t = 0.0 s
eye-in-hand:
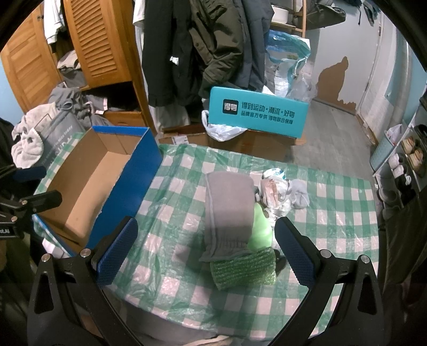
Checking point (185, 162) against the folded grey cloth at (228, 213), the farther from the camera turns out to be point (185, 162).
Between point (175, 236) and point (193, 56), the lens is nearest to point (175, 236).
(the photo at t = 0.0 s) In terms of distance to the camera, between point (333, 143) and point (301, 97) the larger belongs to point (333, 143).
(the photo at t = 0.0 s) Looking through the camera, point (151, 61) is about 50.4 cm away.
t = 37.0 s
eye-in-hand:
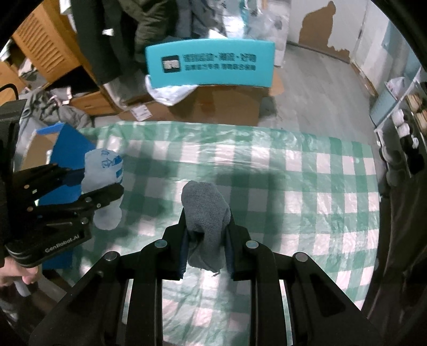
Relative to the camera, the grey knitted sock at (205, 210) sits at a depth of 9.6 cm.
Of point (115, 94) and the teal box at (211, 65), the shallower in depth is the teal box at (211, 65).
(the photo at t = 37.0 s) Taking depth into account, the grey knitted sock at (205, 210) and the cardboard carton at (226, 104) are 48.1 cm apart.
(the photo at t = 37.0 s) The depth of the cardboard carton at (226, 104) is 50.5 cm.
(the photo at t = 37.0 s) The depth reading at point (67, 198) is 24.7 cm.
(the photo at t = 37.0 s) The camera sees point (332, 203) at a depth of 21.6 cm.
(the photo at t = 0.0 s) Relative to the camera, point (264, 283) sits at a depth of 22.0 cm.
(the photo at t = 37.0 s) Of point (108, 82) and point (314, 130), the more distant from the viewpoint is point (314, 130).
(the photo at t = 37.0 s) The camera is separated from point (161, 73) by 39.2 cm.
